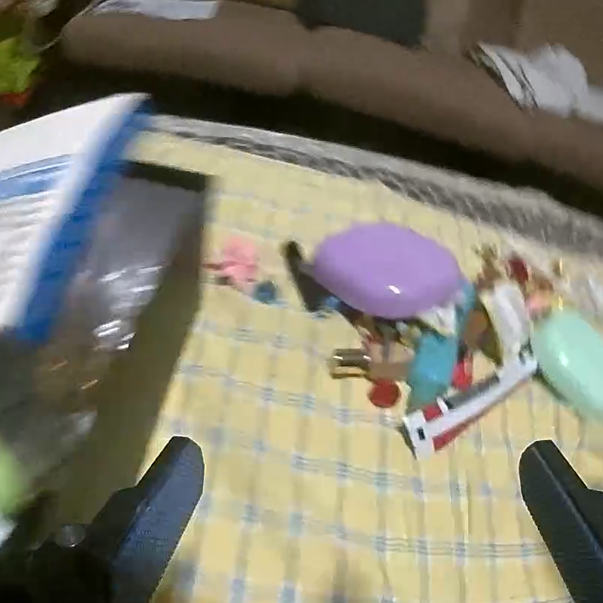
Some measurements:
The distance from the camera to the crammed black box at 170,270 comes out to 0.223 metres.
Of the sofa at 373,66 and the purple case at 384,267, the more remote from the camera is the sofa.
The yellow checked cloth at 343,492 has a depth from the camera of 0.281 metres.
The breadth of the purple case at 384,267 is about 0.125 metres.
